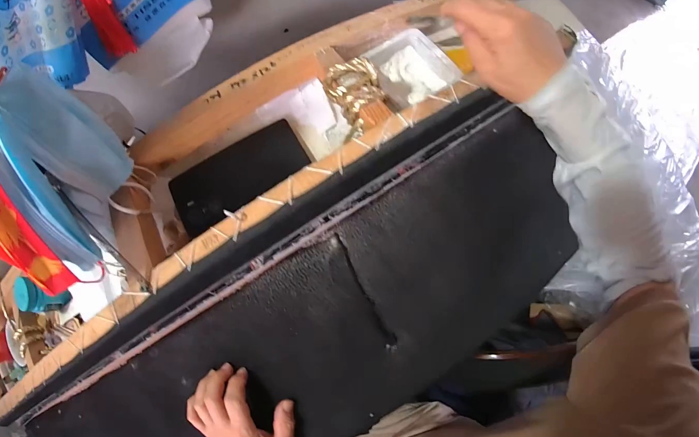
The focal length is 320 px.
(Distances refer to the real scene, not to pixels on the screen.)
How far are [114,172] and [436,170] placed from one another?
1.126ft

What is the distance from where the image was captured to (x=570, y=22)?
60.0 centimetres

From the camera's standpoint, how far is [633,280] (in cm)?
20.7

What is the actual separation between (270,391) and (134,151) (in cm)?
30.3

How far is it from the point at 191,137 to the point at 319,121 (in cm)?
15.1

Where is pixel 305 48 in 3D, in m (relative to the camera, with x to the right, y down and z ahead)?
(-0.053, -0.189, 0.322)

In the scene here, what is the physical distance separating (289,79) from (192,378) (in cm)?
36.4

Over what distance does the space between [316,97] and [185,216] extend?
208mm

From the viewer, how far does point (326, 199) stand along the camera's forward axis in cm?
27.2

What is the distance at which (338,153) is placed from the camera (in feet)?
0.895

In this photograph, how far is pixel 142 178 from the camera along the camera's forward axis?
12.08 inches

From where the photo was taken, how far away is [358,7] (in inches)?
19.59

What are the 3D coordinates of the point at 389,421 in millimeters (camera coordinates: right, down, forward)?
(58, 348, 459)

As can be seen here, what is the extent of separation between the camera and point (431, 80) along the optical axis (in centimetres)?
37.7

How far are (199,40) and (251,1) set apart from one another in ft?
0.558

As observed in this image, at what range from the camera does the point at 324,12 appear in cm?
47.2

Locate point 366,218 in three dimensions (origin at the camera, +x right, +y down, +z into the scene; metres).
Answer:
(0.019, 0.000, 0.347)

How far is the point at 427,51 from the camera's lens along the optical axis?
0.359m
